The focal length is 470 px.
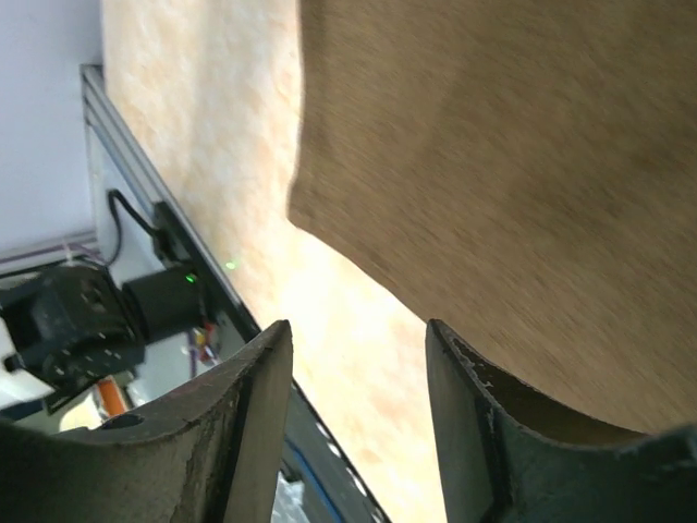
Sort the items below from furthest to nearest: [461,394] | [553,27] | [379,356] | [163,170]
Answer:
1. [163,170]
2. [379,356]
3. [553,27]
4. [461,394]

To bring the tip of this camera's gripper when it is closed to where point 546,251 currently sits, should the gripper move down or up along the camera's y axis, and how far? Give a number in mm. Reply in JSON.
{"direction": "up", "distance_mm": 25}

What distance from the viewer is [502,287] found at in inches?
7.67

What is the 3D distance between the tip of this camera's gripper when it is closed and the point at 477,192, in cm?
8.2

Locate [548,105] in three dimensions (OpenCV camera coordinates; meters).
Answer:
(0.069, -0.054, 0.158)

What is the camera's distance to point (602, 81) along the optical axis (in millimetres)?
143

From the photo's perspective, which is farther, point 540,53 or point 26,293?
point 26,293

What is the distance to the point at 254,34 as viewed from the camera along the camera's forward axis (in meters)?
0.280

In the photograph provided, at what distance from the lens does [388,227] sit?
239 mm

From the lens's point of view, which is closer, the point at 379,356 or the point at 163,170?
the point at 379,356

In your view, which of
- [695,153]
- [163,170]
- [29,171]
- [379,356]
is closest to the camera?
[695,153]

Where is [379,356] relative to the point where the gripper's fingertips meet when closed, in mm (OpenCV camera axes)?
(15, 35, 131)

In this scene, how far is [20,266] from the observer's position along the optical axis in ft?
2.242

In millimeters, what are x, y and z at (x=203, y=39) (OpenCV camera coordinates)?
(-99, -152, 328)

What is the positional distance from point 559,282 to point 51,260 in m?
0.738

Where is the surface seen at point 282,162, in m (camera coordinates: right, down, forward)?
(-0.041, -0.062, 0.298)

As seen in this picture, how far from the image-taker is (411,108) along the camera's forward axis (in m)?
0.205

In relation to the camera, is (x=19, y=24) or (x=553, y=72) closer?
(x=553, y=72)

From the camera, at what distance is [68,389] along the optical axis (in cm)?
37.2

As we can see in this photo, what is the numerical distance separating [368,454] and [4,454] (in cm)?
31.4

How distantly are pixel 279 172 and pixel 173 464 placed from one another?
0.261m

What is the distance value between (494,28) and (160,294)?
351 millimetres

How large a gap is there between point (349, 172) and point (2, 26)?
451mm

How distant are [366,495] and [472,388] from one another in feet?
0.951

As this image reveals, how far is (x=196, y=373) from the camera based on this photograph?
530 mm

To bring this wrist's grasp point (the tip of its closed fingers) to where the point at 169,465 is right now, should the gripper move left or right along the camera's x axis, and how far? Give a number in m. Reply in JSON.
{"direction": "left", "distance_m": 0.024}

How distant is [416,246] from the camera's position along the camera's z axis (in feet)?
0.747
